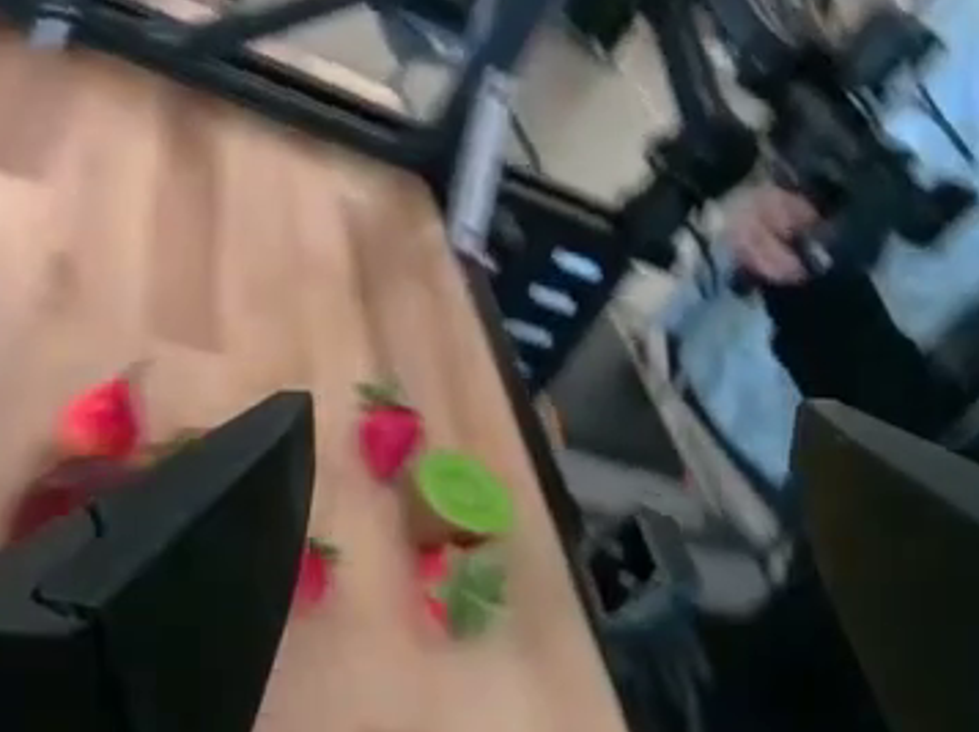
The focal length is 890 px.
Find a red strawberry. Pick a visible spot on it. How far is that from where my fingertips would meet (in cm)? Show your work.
Where the fingertips would meet: pixel (550, 449), depth ≈ 11.0 cm
Red strawberry: pixel (388, 418), depth ≈ 44.7 cm
Forward = object depth − fingertip depth = 44.7 − 11.0 = 33.7 cm
Right of the fingertips ≈ -5.0 cm
Down from the fingertips ≈ 4.3 cm
Distance = √(forward² + right² + down²) = √(33.7² + (-5.0)² + 4.3²) = 34.3 cm
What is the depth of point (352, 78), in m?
0.853
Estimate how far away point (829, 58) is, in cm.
44.6
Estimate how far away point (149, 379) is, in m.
0.418
